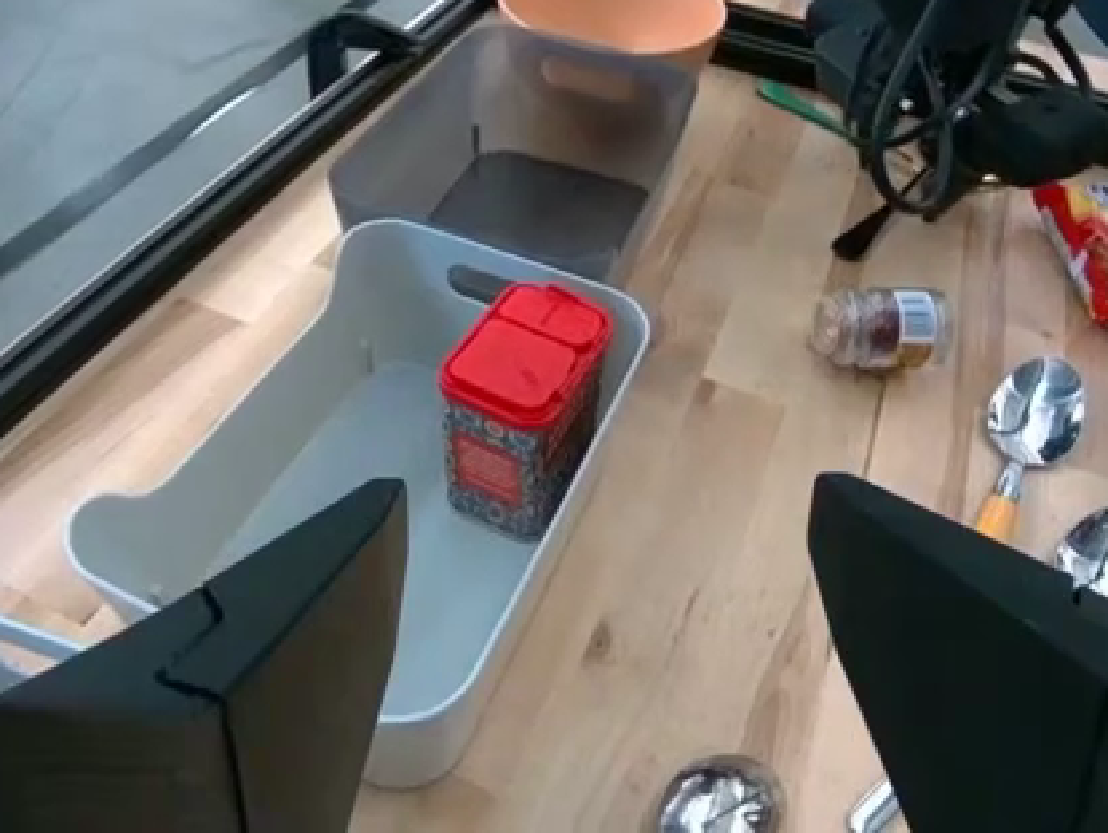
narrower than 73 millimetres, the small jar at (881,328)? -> yes
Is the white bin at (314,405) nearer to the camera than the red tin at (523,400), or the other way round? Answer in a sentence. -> Comparing how far the red tin at (523,400) and the white bin at (314,405) are from the camera, the nearer is the red tin.
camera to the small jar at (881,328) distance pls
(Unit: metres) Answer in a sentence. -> The distance between the lens and the small jar at (881,328) is 0.426 metres.
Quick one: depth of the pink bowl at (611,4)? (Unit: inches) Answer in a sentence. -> Relative to the camera, the pink bowl at (611,4) sits at a depth of 24.9 inches.
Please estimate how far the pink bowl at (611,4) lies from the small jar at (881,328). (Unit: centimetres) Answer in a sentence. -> The segment joining the pink bowl at (611,4) and the small jar at (881,328) has a length of 33.9 centimetres.
